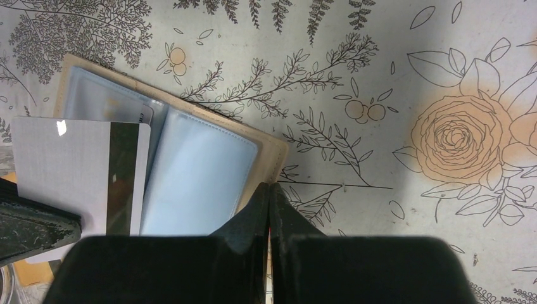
<question>Estimate the camera's range to the card holder at <206, 156>.
[1] 16 centimeters [2] 24 centimeters</question>
<answer>1</answer>
<question>Which direction and how far sideways to align the fingertips with the card holder at <206, 156>?
[1] right: 4 centimeters [2] left: 4 centimeters</question>
<answer>2</answer>
